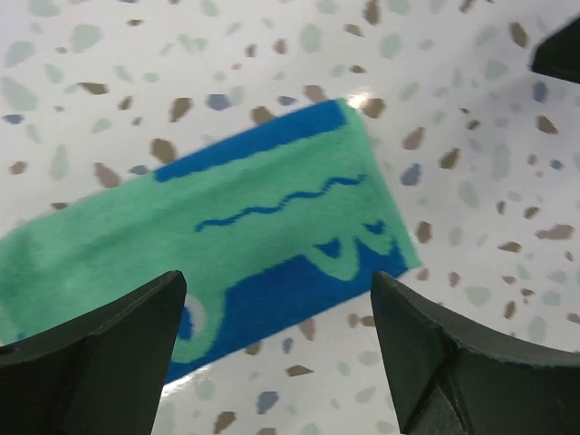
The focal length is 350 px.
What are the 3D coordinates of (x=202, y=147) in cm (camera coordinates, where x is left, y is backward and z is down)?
(6.3, -23.9, -4.9)

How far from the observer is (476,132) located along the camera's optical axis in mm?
260

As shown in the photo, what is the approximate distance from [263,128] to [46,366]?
0.195m

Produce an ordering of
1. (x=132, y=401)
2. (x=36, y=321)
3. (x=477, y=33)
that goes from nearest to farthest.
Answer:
(x=132, y=401) → (x=36, y=321) → (x=477, y=33)

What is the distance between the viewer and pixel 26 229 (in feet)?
0.738

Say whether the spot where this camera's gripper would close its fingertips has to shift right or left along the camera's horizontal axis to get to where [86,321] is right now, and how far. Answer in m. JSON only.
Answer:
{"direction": "left", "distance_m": 0.046}

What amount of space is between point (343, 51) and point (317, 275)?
0.159m

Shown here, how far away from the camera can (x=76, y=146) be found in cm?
23.0

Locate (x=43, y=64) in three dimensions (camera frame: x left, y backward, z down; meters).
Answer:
(0.164, -0.227, -0.101)

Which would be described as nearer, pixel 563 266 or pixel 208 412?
pixel 208 412

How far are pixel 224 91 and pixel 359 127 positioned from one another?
9.7cm

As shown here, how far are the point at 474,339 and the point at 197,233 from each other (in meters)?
0.184

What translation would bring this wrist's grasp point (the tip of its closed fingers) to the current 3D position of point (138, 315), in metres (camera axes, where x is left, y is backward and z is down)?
(0.038, 0.045, 0.004)

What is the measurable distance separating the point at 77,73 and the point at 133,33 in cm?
4.6

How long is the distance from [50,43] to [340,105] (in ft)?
0.641

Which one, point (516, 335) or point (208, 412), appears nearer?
point (208, 412)

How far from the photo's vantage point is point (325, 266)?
241mm

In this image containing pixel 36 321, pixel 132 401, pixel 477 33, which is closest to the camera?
pixel 132 401

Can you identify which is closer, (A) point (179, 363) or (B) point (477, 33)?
(A) point (179, 363)

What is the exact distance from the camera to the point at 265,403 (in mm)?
245

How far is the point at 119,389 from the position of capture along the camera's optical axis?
9.2cm

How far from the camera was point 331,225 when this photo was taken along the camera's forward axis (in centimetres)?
24.0

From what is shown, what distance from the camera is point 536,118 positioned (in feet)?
0.870

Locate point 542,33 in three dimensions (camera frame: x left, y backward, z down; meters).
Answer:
(-0.187, -0.265, -0.141)

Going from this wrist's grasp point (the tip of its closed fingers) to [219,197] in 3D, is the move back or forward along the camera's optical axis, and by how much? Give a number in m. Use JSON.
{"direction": "forward", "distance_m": 0.083}

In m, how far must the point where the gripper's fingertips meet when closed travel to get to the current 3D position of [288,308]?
0.100

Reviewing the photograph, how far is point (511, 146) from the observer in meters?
0.263
